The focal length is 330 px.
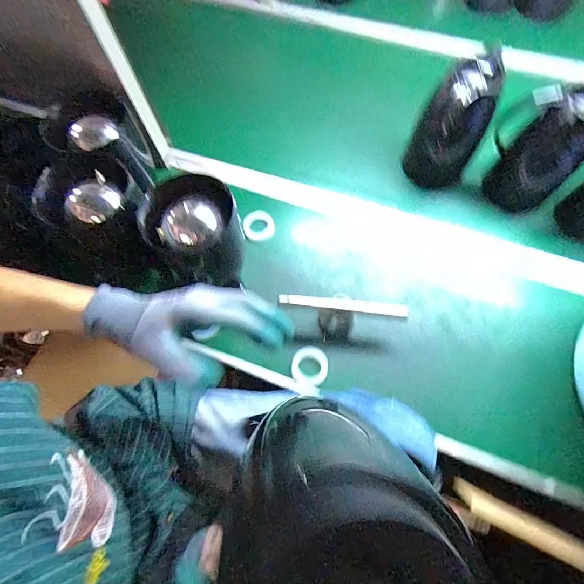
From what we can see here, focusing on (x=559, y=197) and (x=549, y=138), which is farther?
(x=559, y=197)

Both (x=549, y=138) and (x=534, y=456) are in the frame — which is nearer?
(x=534, y=456)

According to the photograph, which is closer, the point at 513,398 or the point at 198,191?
the point at 198,191

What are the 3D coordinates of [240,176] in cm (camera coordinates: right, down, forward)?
(-10.8, -24.2, 70.3)

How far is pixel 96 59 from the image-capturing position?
0.503 meters

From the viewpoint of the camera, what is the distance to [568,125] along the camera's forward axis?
516mm

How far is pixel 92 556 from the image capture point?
0.284 m

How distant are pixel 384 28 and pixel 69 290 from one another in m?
1.150

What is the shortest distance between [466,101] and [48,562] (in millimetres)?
701

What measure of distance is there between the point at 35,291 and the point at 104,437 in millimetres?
195

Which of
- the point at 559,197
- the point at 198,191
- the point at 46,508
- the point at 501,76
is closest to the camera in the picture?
the point at 46,508

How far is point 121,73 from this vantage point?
1.665ft

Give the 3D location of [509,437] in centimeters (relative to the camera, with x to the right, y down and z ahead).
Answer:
(33.0, 22.1, 50.7)

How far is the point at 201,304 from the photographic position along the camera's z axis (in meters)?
0.319

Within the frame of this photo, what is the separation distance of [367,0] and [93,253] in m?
1.133

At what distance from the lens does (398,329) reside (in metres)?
0.536

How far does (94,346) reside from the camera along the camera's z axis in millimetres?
708

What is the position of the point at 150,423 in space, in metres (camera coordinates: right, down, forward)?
(-0.185, 0.173, 0.439)

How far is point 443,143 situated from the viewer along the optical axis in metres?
0.628

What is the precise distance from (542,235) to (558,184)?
0.346 feet

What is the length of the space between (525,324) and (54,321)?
67.4cm

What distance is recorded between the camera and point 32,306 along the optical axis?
331 mm

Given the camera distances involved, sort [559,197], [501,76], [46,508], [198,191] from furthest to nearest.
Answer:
1. [559,197]
2. [501,76]
3. [198,191]
4. [46,508]
